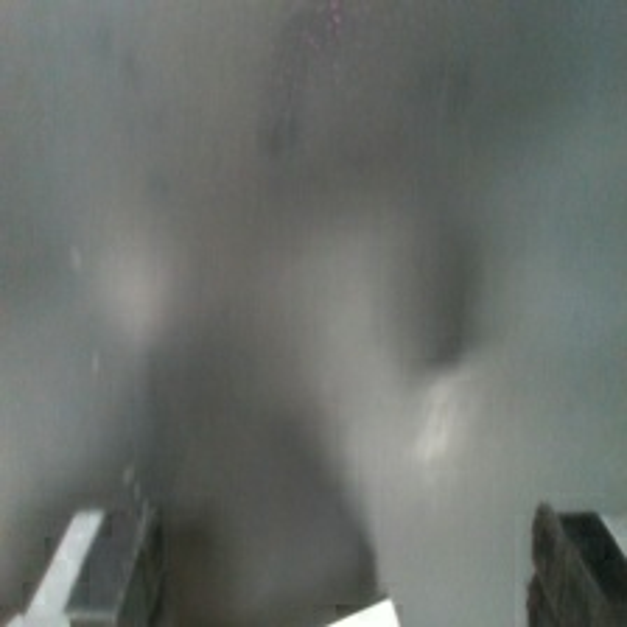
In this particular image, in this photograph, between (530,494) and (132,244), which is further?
(530,494)

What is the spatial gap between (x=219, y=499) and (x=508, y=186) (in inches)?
2.85

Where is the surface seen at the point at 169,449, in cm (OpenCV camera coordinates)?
(-3.0, 1.6, 9.1)

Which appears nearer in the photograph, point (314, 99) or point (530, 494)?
point (314, 99)

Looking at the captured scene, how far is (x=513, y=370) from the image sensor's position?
104mm

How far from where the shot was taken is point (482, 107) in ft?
0.296

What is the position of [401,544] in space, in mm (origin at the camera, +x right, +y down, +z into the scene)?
(20, 32, 108)

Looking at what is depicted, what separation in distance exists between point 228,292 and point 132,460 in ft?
0.090

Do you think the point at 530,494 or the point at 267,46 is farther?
the point at 530,494

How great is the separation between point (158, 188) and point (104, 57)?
0.048 ft

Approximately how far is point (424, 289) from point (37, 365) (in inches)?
3.01

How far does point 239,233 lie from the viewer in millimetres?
85

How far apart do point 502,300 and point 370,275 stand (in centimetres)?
3.2

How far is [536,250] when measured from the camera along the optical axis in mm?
99

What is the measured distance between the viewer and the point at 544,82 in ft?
0.301

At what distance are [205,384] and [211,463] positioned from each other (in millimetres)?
10

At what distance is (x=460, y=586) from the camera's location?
0.114m

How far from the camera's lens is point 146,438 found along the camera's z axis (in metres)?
0.089

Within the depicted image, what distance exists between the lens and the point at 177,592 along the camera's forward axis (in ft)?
0.321

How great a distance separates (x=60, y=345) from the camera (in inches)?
3.25

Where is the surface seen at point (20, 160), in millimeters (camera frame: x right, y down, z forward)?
(-51, -14, 75)
